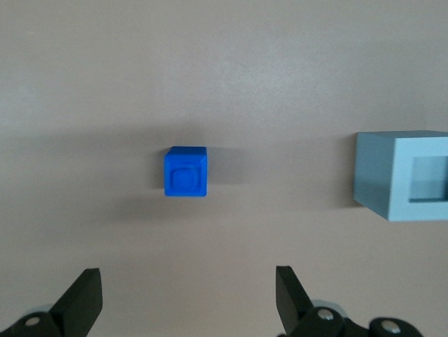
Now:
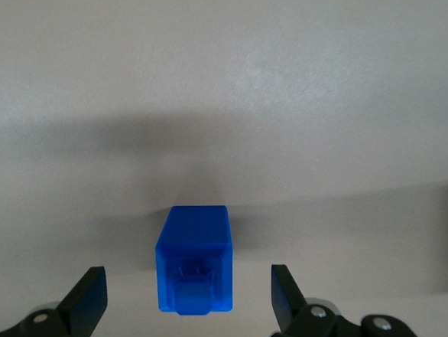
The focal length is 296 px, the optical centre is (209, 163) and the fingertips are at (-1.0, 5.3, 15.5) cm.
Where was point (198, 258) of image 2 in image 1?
[188, 162]
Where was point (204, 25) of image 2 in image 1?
[195, 33]
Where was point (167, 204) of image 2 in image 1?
[168, 145]
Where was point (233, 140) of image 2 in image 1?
[212, 106]
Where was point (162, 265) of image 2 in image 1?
[168, 166]
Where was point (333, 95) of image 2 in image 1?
[273, 79]
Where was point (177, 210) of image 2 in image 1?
[175, 147]
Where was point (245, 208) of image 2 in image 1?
[218, 149]
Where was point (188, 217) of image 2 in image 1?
[182, 149]
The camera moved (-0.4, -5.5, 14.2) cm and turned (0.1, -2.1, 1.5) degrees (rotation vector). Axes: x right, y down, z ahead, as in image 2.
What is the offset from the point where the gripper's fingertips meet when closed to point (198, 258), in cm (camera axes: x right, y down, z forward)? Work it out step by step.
In image 1: (188, 162)
Lens distortion: small
Corrected for the turn = (188, 162) rotated by (-0.1, 2.1, -1.5) degrees = (199, 163)
Shift in y = 163 - 258 = -95 px
Pixels from centre = 163 - 163 = 0 px
Depth = (focal length * move down - pixels from centre * move ahead) / shift = (296 * (-5.5) - 0 * 14.2) / (-95) = (-1628 - 0) / (-95) = -1628 / (-95) = 17.1 cm
Right of the camera = (x - centre x) * depth / focal length = (198 - 209) * 17.1 / 296 = -0.6 cm
Down from the camera = (y - centre y) * depth / focal length = (258 - 163) * 17.1 / 296 = 5.5 cm
From the fingertips = (right, down, depth) - fingertips = (-0.6, 5.5, 17.1) - (-1.0, 5.3, 15.5) = (0.4, 0.2, 1.6) cm
Would the fingertips close on that exact spot? no
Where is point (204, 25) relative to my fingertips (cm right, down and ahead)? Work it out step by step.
In image 1: (195, 33)
Lens distortion: small
Corrected for the turn = (195, 33) rotated by (-0.1, 2.1, -1.5) degrees = (202, 34)
Shift in y = 34 - 25 = 9 px, too small to triangulate
Depth by eye ~ 21.7 cm
Right of the camera = (x - centre x) * depth / focal length = (204 - 209) * 21.7 / 296 = -0.4 cm
Down from the camera = (y - centre y) * depth / focal length = (25 - 163) * 21.7 / 296 = -10.1 cm
From the fingertips = (right, down, depth) - fingertips = (-0.4, -10.1, 21.7) - (-1.0, 5.3, 15.5) = (0.6, -15.4, 6.2) cm
Would the fingertips close on that exact spot? no
